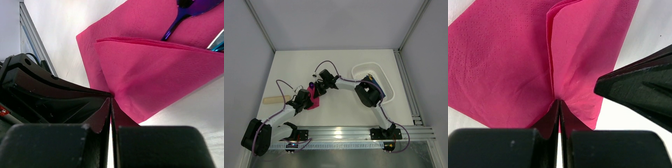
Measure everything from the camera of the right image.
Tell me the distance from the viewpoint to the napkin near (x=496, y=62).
Approximately 120 millimetres
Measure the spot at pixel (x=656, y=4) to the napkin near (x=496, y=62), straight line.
Approximately 175 millimetres
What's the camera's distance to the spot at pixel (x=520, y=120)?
Approximately 143 millimetres
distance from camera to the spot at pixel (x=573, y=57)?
Approximately 139 millimetres
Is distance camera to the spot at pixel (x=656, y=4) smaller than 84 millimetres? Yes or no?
No
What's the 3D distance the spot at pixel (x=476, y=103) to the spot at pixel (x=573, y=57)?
Approximately 91 millimetres
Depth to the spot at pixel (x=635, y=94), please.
Approximately 107 millimetres
